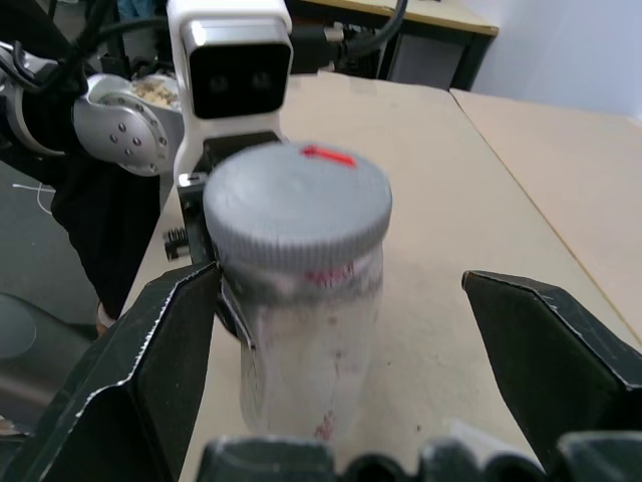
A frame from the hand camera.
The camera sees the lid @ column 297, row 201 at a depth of 10.2 centimeters.
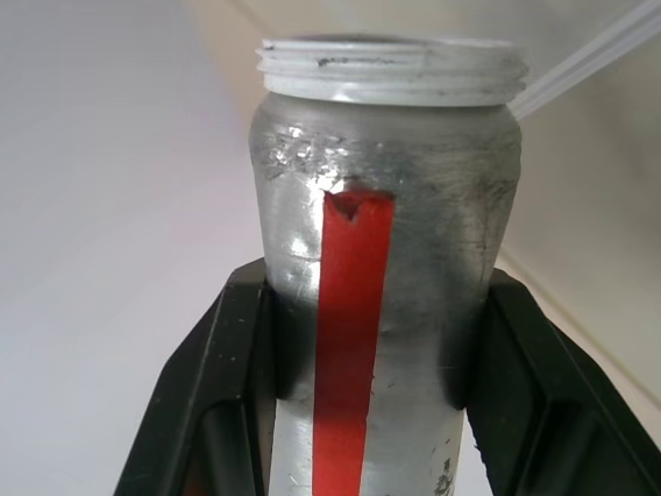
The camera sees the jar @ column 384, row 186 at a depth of 6.1 centimeters.
